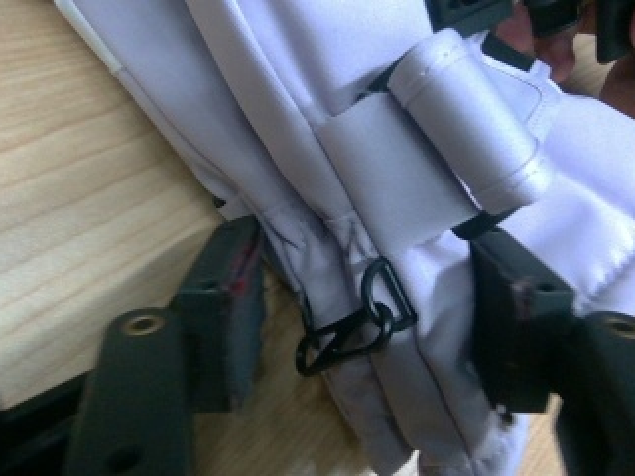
Operator: Depth of point (x=288, y=242) from the viewer? Tell me briefly.
Robot: Point (x=288, y=242) is at a depth of 9.4 cm.
Operator: Straight-line distance, point (x=429, y=127) to point (x=36, y=175)? Tell me briefly.
Robot: The actual distance between point (x=429, y=127) and point (x=36, y=175) is close to 8.9 cm.
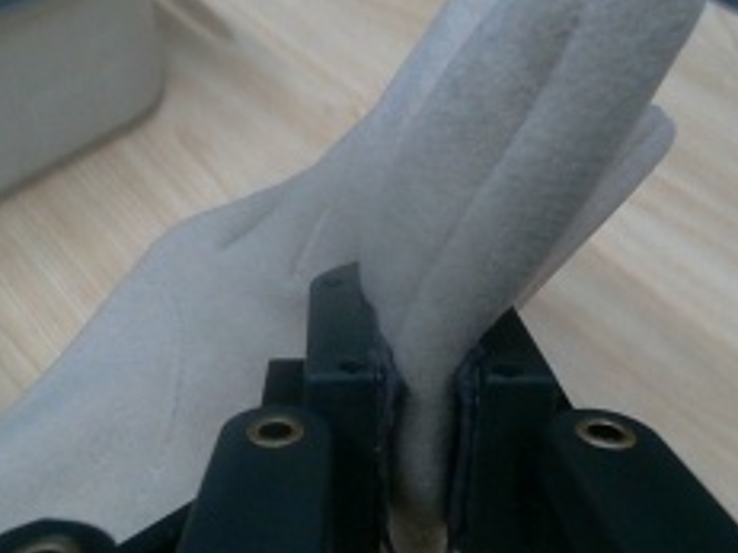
Operator: Depth of point (x=627, y=250) from the viewer? Tell me briefly.
Robot: Point (x=627, y=250) is at a depth of 26.2 cm.
Operator: Straight-line distance, point (x=301, y=103) to point (x=519, y=340)? Tell me briefly.
Robot: The actual distance between point (x=301, y=103) and point (x=519, y=340) is close to 23.0 cm.
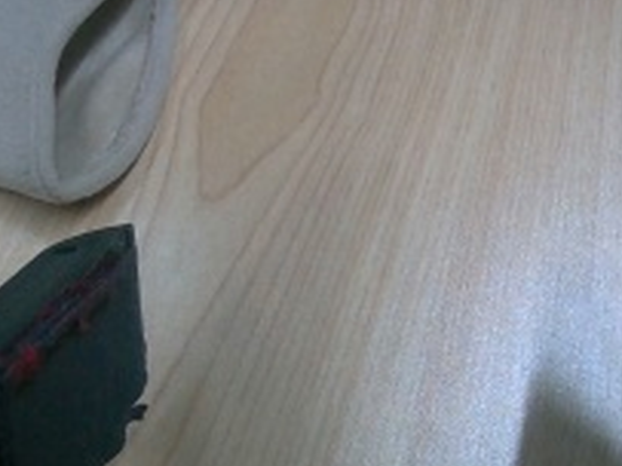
Operator: Depth of point (x=268, y=354) from the viewer? Tell me briefly.
Robot: Point (x=268, y=354) is at a depth of 11.4 cm.
Operator: Straight-line distance, point (x=234, y=32) to point (x=271, y=397)? Tell me briefly.
Robot: The actual distance between point (x=234, y=32) and point (x=271, y=397) is close to 8.7 cm.
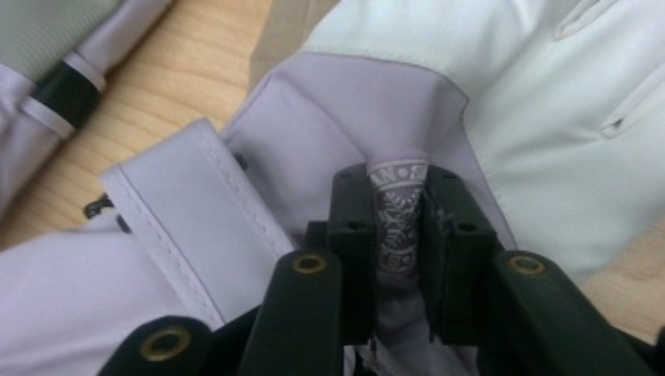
Operator: Depth of point (x=405, y=179) from the viewer? Tell me briefly.
Robot: Point (x=405, y=179) is at a depth of 9.4 cm.
Operator: Straight-line distance, point (x=284, y=168) to point (x=405, y=179)? Tell me briefly.
Robot: The actual distance between point (x=284, y=168) and point (x=405, y=179) is close to 3.0 cm.
